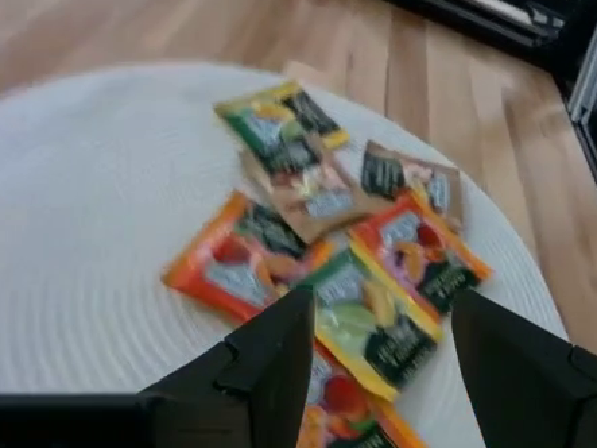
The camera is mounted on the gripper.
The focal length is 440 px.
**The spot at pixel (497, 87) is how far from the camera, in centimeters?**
About 45.8 centimeters

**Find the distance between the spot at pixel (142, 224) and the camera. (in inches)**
About 9.3 inches

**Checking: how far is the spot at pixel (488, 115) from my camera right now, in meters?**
About 0.413 meters

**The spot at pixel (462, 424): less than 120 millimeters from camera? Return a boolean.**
False

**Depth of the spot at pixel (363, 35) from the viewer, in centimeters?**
About 44.1 centimeters

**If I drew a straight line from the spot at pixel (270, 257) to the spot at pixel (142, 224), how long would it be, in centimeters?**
About 6.7 centimeters

